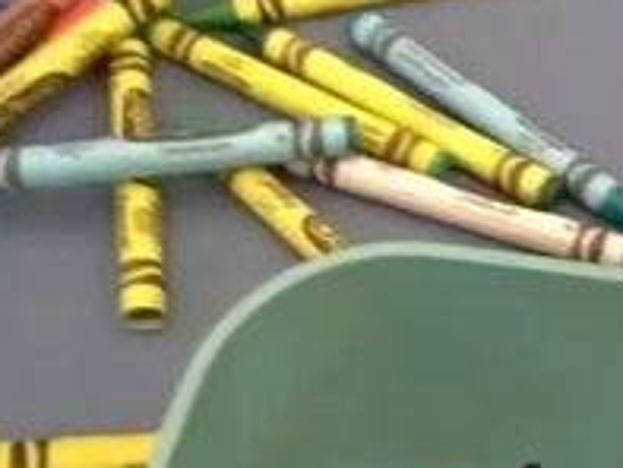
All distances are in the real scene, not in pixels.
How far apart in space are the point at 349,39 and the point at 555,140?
0.191 feet

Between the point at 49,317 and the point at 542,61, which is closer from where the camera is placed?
the point at 49,317

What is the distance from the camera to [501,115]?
0.233 meters

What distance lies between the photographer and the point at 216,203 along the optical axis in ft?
0.764

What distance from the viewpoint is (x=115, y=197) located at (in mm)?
229

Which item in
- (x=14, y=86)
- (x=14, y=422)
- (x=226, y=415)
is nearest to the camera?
(x=226, y=415)

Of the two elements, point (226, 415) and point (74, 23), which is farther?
point (74, 23)

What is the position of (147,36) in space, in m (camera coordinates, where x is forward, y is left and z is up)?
(0.261, 0.037, 0.046)

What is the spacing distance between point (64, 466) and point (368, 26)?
0.124m

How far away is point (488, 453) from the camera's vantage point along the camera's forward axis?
0.570 ft

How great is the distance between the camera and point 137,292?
212 mm

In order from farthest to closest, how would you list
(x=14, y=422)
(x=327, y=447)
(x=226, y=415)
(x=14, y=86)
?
(x=14, y=86)
(x=14, y=422)
(x=327, y=447)
(x=226, y=415)

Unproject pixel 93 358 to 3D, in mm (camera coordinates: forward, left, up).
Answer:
(211, 41, -25)

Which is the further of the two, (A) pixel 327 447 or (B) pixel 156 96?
(B) pixel 156 96

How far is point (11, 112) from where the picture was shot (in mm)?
245

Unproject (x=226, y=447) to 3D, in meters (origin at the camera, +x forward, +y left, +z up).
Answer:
(0.144, 0.011, -0.030)

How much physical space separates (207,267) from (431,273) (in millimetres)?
85

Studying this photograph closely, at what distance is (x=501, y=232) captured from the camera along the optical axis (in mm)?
217

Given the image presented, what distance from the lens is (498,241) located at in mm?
220

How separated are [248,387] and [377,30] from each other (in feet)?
0.425

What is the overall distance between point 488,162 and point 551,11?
0.203 feet

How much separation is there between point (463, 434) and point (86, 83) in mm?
133

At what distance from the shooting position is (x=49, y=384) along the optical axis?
20.8 cm
